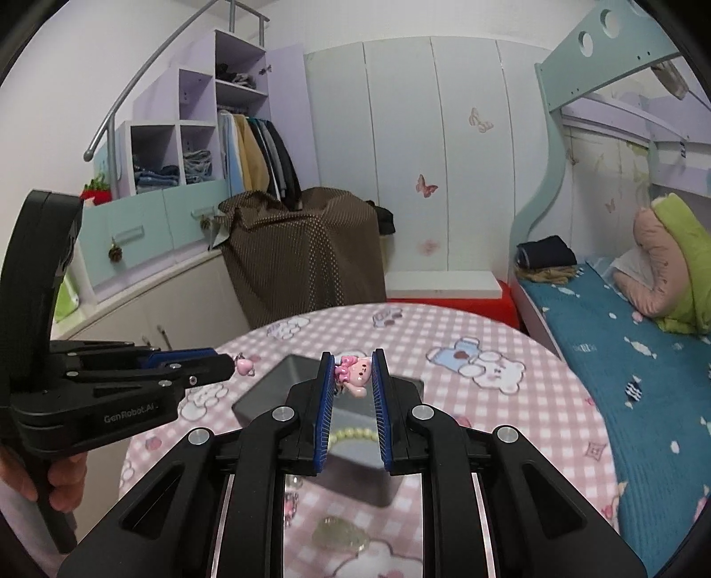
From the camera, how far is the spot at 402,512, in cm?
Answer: 17 cm
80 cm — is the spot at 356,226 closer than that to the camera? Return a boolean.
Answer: false
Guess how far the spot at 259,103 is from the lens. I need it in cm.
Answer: 136 cm
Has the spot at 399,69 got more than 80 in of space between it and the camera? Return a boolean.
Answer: false
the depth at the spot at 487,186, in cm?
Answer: 132 cm
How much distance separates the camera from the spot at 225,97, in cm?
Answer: 114 cm
